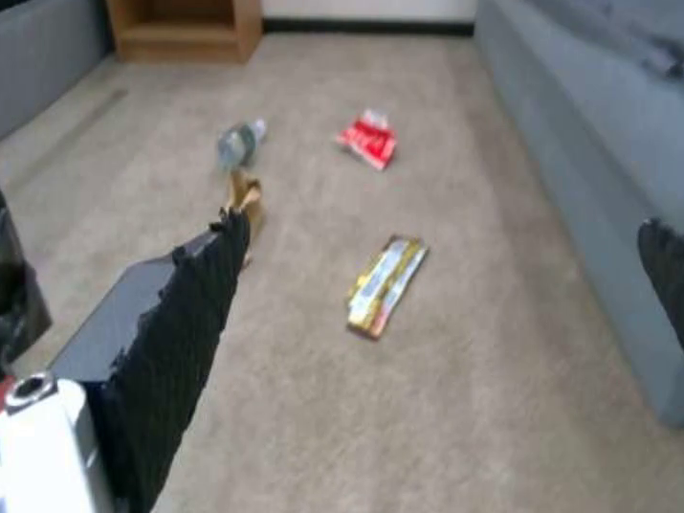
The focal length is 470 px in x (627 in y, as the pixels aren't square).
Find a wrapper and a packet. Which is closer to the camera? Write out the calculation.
Wrapper: pixel (386, 284), depth ≈ 72.7 cm
Packet: pixel (368, 139), depth ≈ 106.9 cm
Depths: 72.7 < 106.9
Answer: wrapper
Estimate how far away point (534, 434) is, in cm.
55.7
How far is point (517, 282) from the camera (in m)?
0.760
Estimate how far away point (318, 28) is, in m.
1.796
